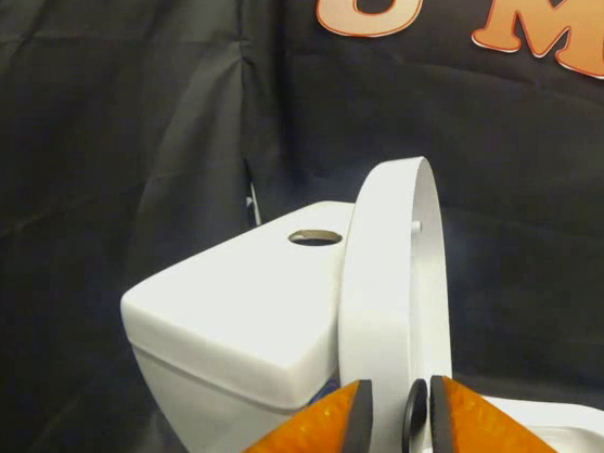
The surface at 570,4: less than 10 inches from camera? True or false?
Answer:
False
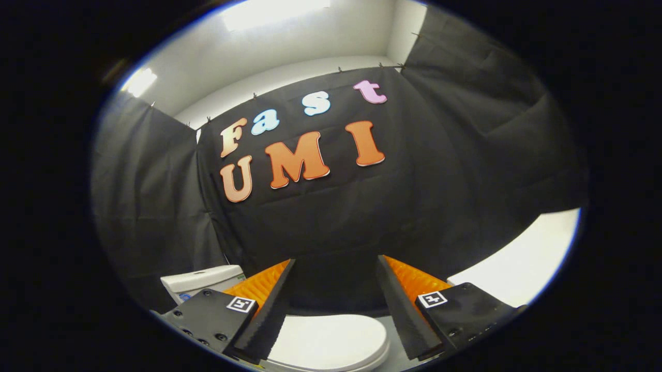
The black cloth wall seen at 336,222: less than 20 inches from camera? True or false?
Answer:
False
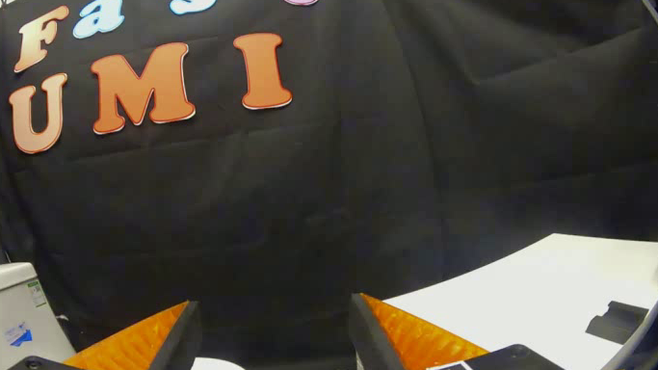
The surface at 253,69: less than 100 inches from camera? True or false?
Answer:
True
